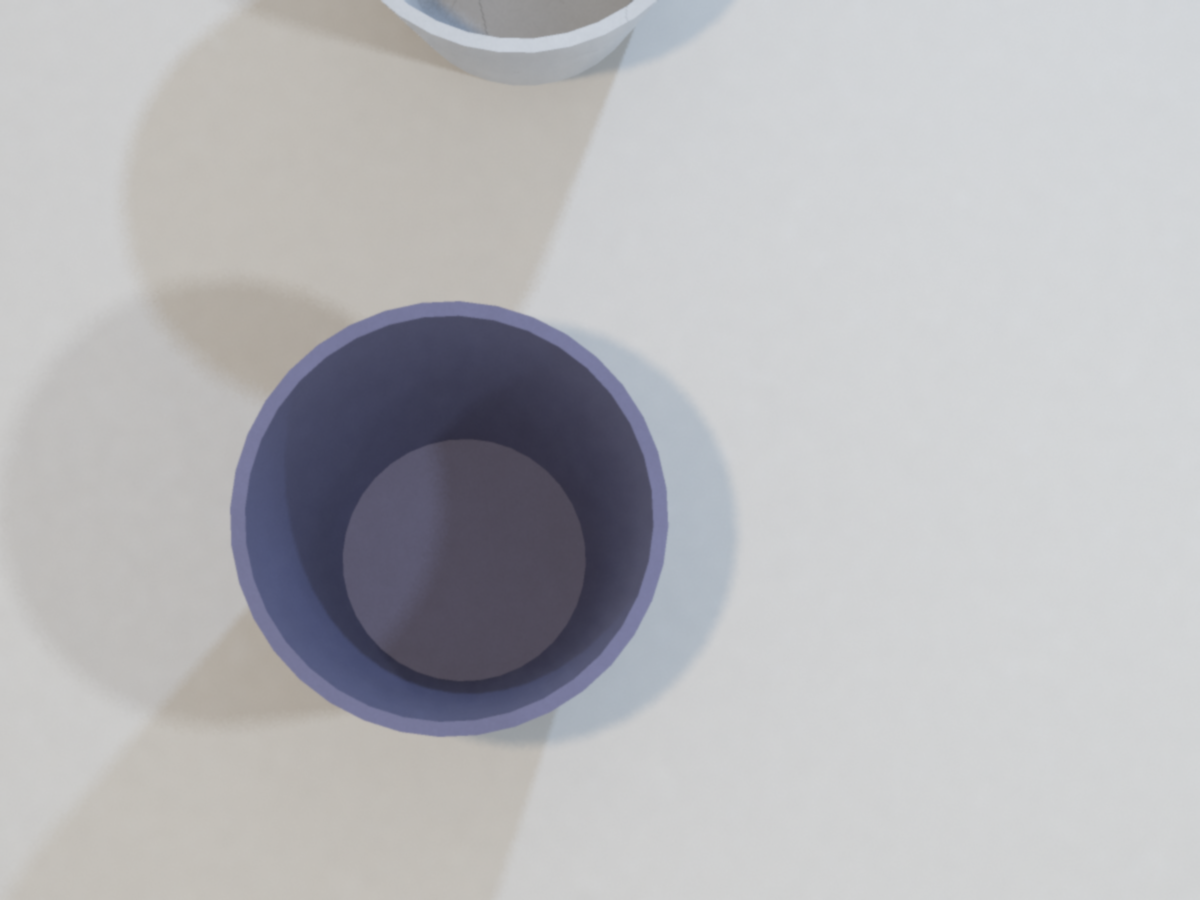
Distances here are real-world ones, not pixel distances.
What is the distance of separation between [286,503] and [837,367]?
14.2 cm

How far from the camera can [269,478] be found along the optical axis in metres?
0.658

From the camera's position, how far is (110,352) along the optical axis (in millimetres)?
743

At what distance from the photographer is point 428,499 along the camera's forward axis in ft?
2.412

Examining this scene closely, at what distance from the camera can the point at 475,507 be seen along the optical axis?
0.735 meters

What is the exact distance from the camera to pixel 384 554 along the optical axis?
0.734m

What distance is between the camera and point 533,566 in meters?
0.734

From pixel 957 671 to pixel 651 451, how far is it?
0.126 m

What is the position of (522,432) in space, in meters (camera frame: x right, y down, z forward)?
(-0.017, -0.004, 0.720)

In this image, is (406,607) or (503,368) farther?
(406,607)

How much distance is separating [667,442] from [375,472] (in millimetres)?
68

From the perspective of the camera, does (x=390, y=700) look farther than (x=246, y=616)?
No

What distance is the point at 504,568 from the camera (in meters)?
0.733

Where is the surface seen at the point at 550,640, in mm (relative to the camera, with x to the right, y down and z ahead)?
(-11, 43, 731)

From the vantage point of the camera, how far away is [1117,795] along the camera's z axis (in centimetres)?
73.2

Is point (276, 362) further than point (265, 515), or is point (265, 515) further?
point (276, 362)

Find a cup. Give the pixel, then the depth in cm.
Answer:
[449,519], 73.5 cm

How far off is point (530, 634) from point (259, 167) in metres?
0.127
